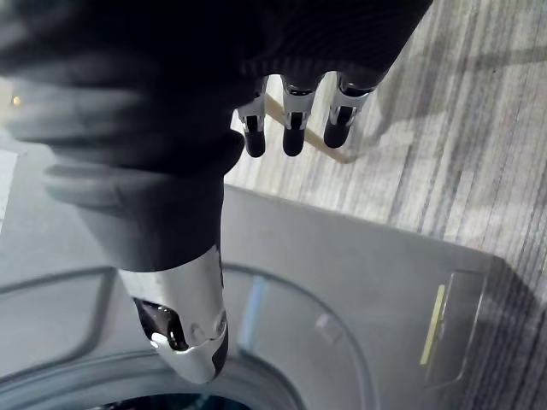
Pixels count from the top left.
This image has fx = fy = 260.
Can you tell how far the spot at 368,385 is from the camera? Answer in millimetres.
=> 257 millimetres
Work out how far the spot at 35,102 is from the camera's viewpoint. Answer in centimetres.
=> 4.0 centimetres
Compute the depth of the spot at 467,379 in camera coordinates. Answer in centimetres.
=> 35.7 centimetres
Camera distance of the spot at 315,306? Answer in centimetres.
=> 21.0 centimetres
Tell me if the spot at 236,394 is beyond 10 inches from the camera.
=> no
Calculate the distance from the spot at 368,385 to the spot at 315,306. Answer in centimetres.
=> 12.3 centimetres
